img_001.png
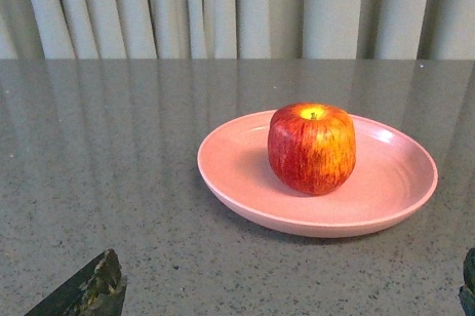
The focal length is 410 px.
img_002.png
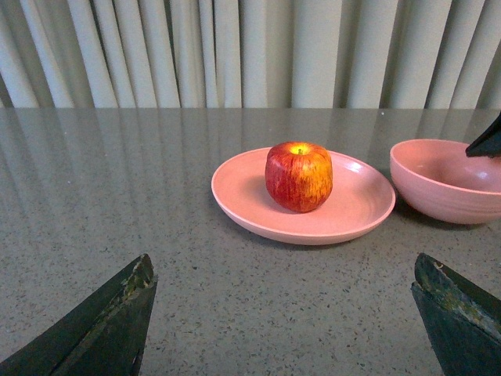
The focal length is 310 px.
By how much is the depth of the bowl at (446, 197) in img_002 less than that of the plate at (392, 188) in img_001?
2.2 inches

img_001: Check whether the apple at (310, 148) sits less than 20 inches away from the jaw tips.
yes

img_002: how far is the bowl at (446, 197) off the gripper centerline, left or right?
6.8 inches right

